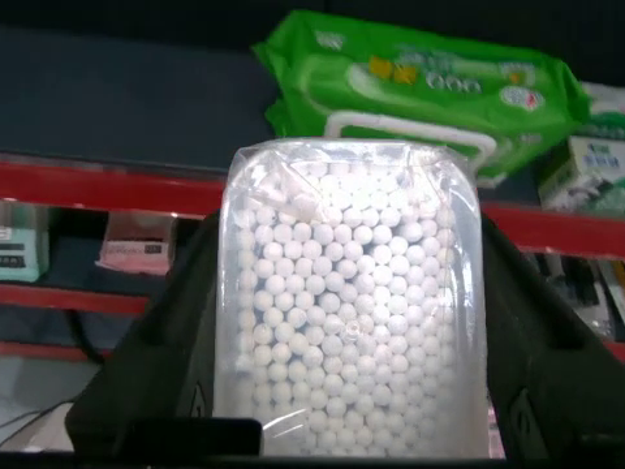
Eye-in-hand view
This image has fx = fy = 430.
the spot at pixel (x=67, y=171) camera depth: 0.350 m.
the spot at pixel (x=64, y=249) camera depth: 0.737 m.
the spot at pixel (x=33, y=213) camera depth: 0.684 m.
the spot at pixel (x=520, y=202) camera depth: 0.356 m.
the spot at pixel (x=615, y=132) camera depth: 0.350 m.
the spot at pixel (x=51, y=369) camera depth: 1.160 m.
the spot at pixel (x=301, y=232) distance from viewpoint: 0.096 m.
